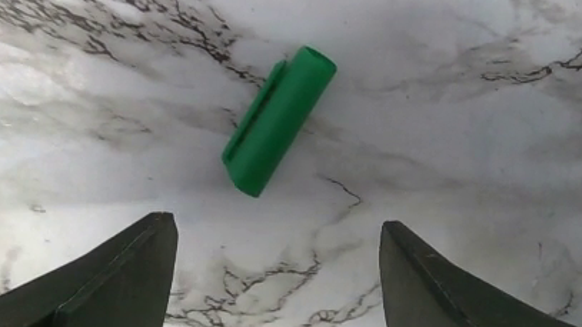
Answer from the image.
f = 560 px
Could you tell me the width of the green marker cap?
1.4 cm.
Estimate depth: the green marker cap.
14.2 cm.
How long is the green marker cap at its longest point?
4.1 cm.
